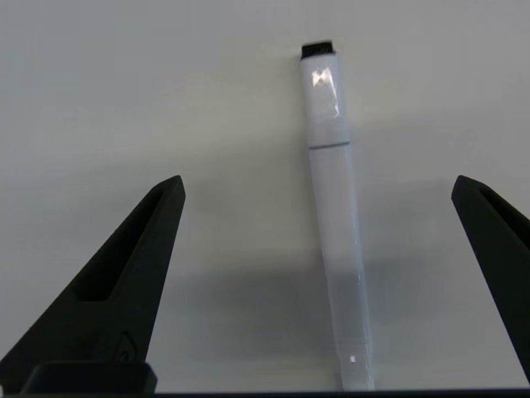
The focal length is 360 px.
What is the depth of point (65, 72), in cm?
14.3
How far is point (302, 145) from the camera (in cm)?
14.5
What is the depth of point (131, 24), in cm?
14.0
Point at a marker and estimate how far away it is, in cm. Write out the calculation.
Position in the image: (335, 221)
Edge pixels: (317, 218), (357, 214)
Size in the image = √((357 − 317)² + (218 − 214)²) = 40 px
Actual size ≈ 1.7 cm
Distance from the camera = focal length × actual size ÷ size in the image = 360 × 1.7 ÷ 40 = 15.3 cm
